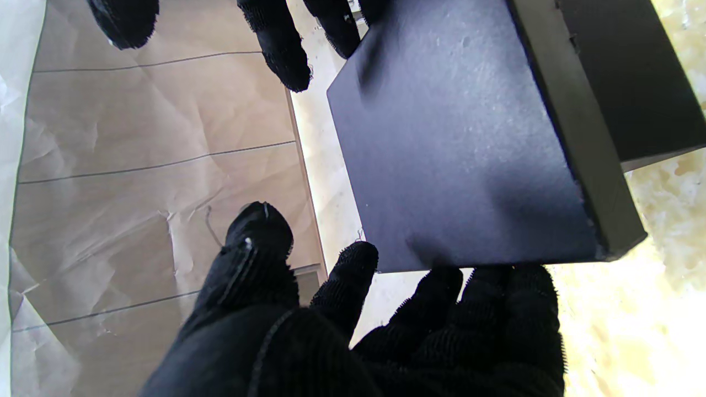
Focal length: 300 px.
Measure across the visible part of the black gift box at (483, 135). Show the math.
True size ~ 14.1 cm
Opposite edges: (348, 173), (598, 104)
Apparent size = sqrt((598 - 348)**2 + (173 - 104)**2) = 259 px
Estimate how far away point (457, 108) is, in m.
0.130
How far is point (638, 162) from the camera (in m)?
0.207
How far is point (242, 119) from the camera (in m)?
0.576
